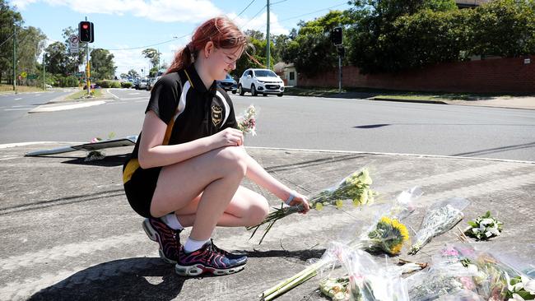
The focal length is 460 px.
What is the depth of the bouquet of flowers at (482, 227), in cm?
313.5
